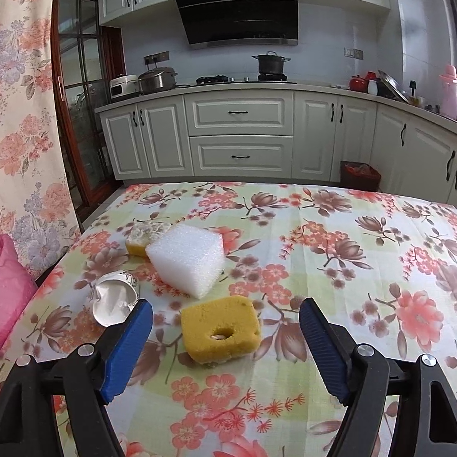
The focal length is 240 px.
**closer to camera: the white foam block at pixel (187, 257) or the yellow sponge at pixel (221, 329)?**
The yellow sponge

